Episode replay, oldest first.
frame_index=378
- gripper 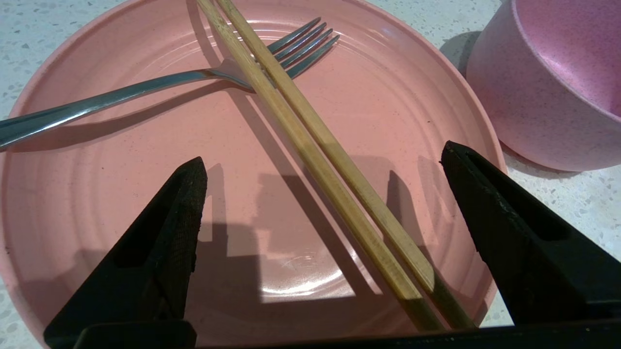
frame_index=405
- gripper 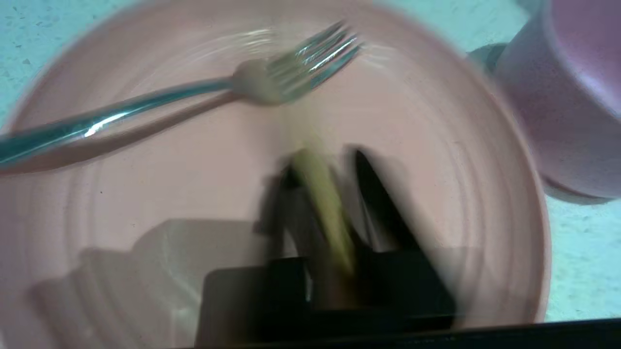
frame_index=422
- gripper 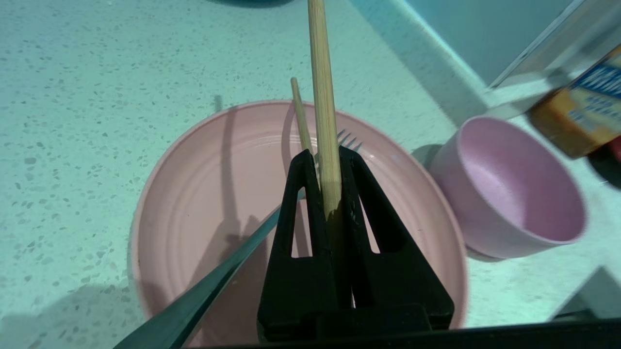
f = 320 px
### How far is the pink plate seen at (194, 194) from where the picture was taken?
190 mm.

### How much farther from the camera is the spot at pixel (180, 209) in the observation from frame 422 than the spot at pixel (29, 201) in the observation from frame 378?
70 mm.

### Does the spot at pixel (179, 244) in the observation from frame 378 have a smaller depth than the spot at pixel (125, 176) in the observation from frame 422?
Yes.

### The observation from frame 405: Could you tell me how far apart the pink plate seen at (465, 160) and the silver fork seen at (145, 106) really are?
149 mm.

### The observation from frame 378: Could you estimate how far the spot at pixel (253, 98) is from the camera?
156 mm.

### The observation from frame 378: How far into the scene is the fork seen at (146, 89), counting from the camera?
130 mm.

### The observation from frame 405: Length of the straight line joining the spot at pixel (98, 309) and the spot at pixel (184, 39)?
123 mm.

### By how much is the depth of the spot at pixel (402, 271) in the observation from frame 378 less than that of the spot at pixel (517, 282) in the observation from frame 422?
137 mm.

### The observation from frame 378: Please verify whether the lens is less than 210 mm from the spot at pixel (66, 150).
Yes.

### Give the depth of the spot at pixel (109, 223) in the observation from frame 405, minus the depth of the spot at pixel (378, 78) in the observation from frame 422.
-206 mm.

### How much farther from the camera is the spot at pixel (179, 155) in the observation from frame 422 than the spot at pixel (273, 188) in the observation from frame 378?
50 mm.

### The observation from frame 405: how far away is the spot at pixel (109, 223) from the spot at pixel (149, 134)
41 mm.

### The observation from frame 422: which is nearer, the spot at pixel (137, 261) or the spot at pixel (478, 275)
The spot at pixel (137, 261).

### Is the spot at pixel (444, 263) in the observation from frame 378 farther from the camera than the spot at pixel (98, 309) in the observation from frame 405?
Yes.

